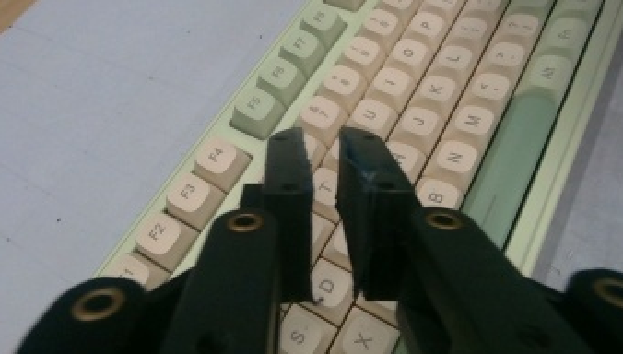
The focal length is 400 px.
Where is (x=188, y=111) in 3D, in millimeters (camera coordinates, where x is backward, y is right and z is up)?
(-229, -70, 37)

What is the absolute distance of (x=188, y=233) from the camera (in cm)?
15.2

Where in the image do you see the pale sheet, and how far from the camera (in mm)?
(65, 124), 240 mm

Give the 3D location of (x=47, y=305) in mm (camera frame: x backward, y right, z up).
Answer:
(-182, -124, -60)

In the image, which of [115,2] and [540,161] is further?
[115,2]

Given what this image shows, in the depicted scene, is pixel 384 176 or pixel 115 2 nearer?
pixel 384 176

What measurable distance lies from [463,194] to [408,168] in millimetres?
23

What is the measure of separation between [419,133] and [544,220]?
2.17 inches

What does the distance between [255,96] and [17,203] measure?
15.3cm

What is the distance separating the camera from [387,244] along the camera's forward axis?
0.281 ft

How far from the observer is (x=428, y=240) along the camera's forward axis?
0.242 ft

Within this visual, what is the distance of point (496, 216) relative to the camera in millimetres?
141

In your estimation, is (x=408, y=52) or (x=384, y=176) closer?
(x=384, y=176)

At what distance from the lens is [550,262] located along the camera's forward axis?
0.516 feet

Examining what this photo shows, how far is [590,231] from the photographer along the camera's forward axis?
0.161 meters

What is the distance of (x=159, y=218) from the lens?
149mm

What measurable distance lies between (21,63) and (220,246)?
0.965ft

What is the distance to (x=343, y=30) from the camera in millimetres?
197
